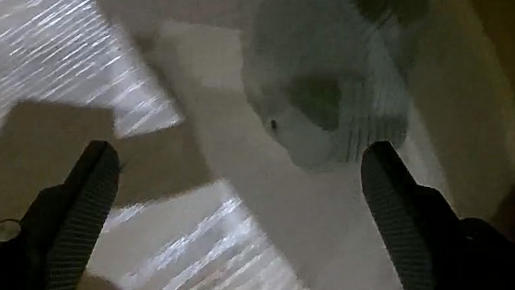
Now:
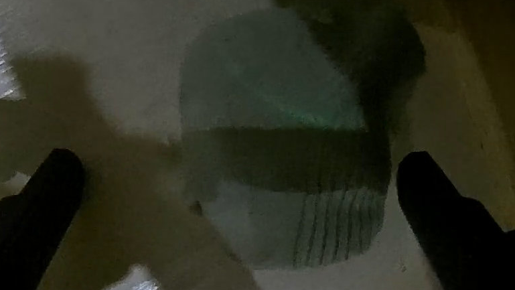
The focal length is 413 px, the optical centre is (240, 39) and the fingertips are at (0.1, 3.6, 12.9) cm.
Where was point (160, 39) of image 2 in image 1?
[232, 9]
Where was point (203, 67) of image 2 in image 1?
[266, 28]
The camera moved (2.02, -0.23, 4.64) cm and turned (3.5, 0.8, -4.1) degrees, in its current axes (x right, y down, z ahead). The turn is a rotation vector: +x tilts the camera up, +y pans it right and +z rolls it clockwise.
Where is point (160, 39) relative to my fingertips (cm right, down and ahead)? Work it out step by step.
In image 1: (232, 9)
Lens distortion: small
Without the rotation = (232, 9) rotated by (-3.5, -0.8, 4.1) degrees = (228, 34)
Disparity in x = 228 − 160 = 68 px
Pixels from centre = 228 − 240 = -12 px
Depth = (focal length × move right − pixels from centre × move ahead) / disparity = (413 × 2.02 − (-12) × 4.64) / 68 = (834.26 − (-55.68)) / 68 = 889.94 / 68 = 13.1 cm
Right of the camera = (x − centre x) × depth / focal length = (160 − 240) × 13.1 / 413 = -2.5 cm
Down from the camera = (y − centre y) × depth / focal length = (39 − 39) × 13.1 / 413 = 0.0 cm
Offset = (right, down, depth) − fingertips = (-2.5, 0.0, 13.1) − (0.1, 3.6, 12.9) = (-2.6, -3.6, 0.2) cm
If I closed now, would that point be between the fingertips? no
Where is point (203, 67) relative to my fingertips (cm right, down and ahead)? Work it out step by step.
In image 1: (266, 28)
Lens distortion: small
Without the rotation = (266, 28) rotated by (-3.5, -0.8, 4.1) degrees = (260, 55)
Disparity in x = 260 − 203 = 57 px
Pixels from centre = 260 − 240 = 20 px
Depth = (focal length × move right − pixels from centre × move ahead) / disparity = (413 × 2.02 − 20 × 4.64) / 57 = (834.26 − 92.8) / 57 = 741.46 / 57 = 13.0 cm
Right of the camera = (x − centre x) × depth / focal length = (203 − 240) × 13.0 / 413 = -1.2 cm
Down from the camera = (y − centre y) × depth / focal length = (67 − 39) × 13.0 / 413 = 0.9 cm
Offset = (right, down, depth) − fingertips = (-1.2, 0.9, 13.0) − (0.1, 3.6, 12.9) = (-1.3, -2.7, 0.1) cm
If I closed now, would that point be between the fingertips? no
